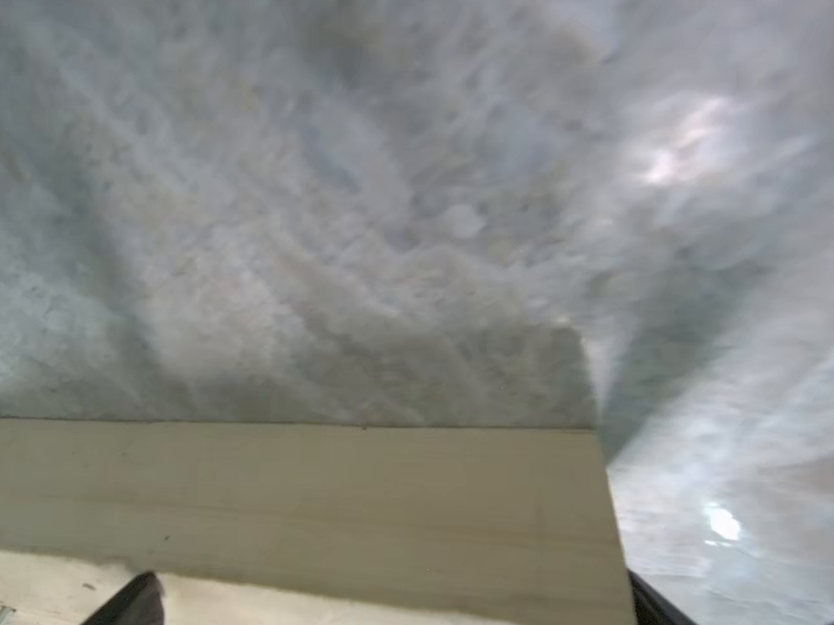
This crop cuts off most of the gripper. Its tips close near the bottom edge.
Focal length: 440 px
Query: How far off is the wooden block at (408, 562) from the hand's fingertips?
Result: About 1.8 centimetres.
